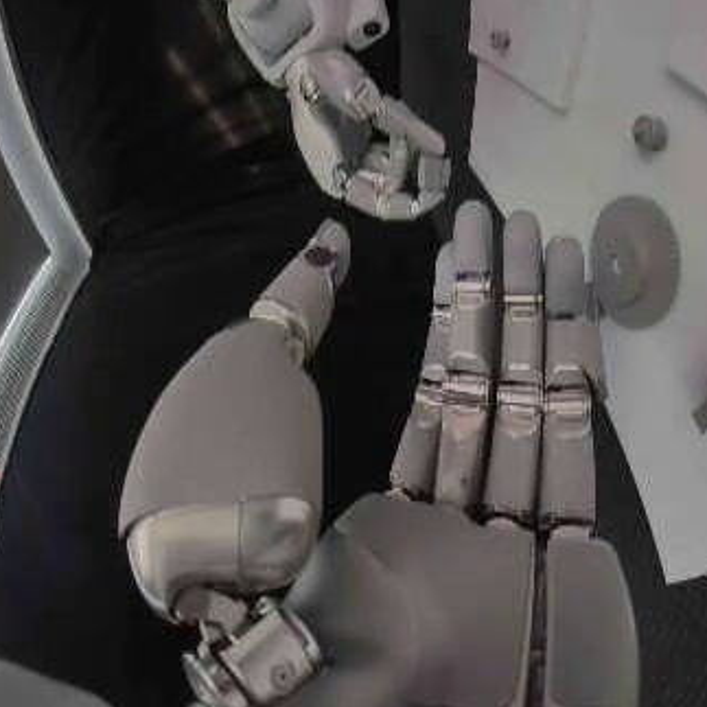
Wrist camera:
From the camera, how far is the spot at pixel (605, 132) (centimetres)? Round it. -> 11
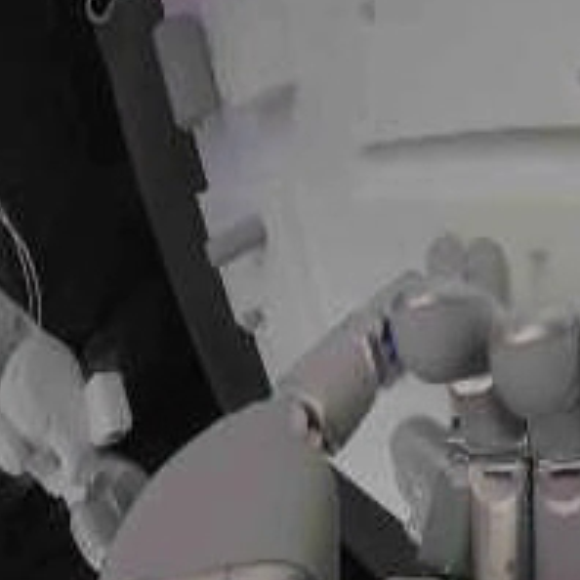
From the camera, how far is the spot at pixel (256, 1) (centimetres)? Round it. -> 18
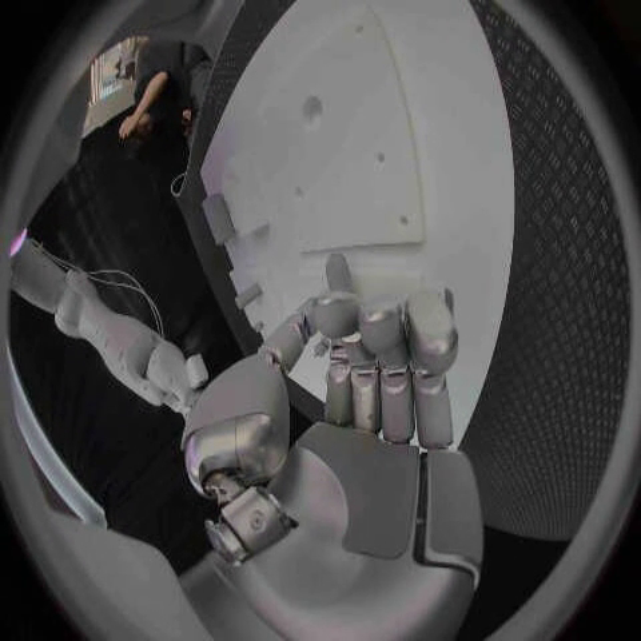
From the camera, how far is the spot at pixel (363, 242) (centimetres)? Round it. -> 11
